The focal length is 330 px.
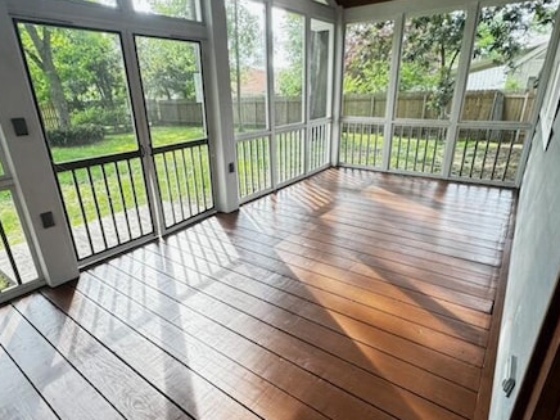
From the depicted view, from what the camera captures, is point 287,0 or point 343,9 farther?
point 343,9

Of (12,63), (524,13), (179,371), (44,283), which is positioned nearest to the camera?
(179,371)

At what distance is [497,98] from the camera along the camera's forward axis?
172 inches

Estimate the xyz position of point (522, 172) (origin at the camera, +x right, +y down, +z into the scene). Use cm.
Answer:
(310, -47, 438)

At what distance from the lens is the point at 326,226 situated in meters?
3.41

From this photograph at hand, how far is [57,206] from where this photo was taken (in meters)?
2.34

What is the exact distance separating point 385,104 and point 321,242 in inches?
120

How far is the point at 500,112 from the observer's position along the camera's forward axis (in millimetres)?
4427

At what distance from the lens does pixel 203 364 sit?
5.69 feet

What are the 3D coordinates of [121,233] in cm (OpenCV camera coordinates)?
(-148, 22, 303)

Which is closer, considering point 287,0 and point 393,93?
point 287,0

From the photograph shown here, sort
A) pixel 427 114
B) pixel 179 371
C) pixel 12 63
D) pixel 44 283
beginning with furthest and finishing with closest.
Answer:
pixel 427 114
pixel 44 283
pixel 12 63
pixel 179 371

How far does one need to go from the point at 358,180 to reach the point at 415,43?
78.2 inches

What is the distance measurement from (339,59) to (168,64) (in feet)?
10.2

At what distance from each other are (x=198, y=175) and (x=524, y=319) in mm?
3133

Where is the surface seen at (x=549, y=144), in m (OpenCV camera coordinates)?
(1.56, -0.38, 1.99)

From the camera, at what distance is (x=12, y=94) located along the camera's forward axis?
2.01 meters

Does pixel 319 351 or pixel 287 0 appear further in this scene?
pixel 287 0

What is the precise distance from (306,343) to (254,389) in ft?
1.34

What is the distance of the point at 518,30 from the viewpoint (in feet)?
13.3

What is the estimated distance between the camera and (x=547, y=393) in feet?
2.04

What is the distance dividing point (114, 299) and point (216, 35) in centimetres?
256

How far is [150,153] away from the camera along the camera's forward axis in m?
2.99
